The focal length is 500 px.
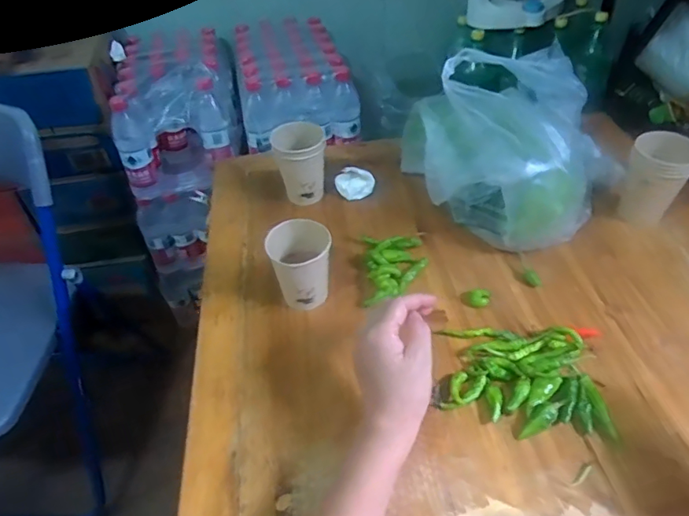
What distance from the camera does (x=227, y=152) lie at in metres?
1.104

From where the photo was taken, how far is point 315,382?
519 millimetres

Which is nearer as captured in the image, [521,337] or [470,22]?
[521,337]

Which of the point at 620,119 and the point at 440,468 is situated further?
the point at 620,119

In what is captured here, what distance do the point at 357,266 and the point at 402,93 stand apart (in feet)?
2.363

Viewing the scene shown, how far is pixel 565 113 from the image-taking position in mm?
604

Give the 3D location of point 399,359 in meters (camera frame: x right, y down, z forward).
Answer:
(0.048, 0.088, 0.433)

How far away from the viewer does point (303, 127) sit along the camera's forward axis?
0.707m

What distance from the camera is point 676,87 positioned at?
125.9cm

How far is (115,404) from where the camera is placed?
1119 mm

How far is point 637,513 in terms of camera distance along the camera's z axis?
0.417m

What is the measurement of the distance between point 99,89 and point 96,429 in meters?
0.696

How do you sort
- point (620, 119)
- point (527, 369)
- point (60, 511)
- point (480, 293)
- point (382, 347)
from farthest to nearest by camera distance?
point (620, 119)
point (60, 511)
point (480, 293)
point (527, 369)
point (382, 347)

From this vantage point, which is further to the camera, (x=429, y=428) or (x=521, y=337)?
(x=521, y=337)

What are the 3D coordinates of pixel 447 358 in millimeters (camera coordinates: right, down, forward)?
(110, 107, 536)

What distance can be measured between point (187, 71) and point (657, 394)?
39.79 inches

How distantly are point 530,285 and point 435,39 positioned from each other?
0.987 metres

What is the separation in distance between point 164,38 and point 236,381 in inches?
37.25

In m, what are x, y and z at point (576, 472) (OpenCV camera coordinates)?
(0.204, 0.188, 0.441)

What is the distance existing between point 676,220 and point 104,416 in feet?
3.641

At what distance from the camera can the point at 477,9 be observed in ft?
3.972

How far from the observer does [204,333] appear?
0.563 meters

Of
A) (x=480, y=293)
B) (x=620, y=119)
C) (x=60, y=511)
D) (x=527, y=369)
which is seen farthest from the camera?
(x=620, y=119)
